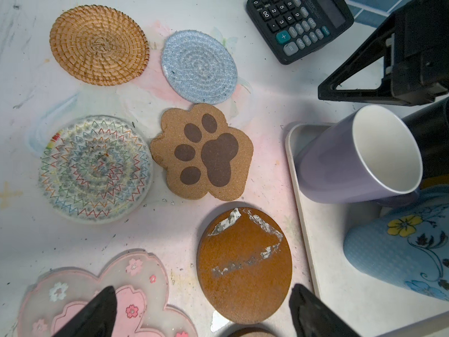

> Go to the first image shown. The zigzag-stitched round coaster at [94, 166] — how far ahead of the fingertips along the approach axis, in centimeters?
11.7
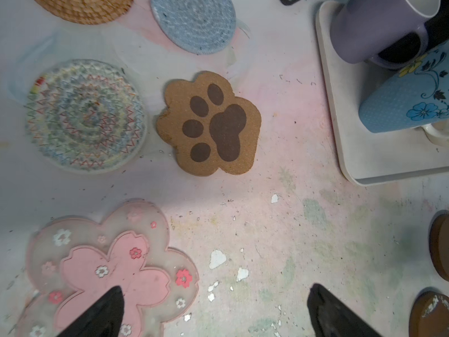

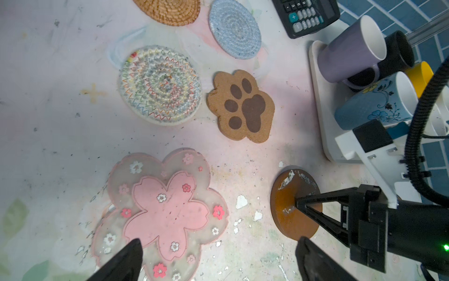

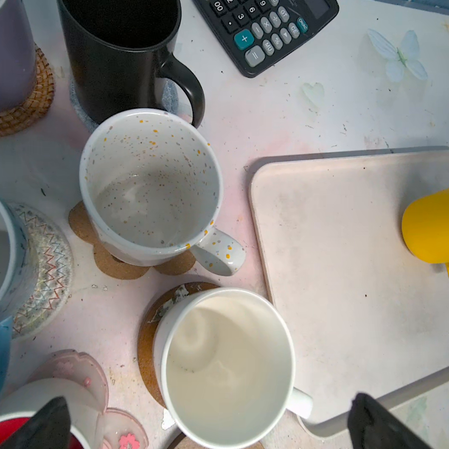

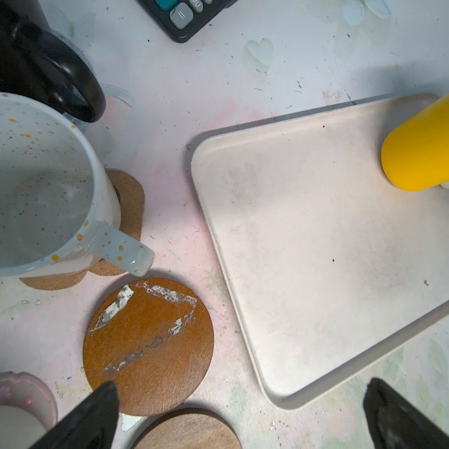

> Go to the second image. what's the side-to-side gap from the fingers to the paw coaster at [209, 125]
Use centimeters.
left 0.5
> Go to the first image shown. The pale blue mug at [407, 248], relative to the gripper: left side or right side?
right
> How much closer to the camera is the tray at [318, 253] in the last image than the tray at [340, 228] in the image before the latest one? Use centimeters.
5.8
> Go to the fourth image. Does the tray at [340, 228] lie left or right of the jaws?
right
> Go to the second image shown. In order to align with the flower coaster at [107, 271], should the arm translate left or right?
left
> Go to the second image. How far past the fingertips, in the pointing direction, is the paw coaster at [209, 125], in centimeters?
16.5
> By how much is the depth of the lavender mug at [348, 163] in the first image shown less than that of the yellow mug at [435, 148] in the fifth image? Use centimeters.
6.5
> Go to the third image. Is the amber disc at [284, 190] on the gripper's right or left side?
right
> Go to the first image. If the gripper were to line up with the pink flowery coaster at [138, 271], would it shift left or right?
left
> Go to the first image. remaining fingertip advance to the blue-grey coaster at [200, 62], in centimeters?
23.4
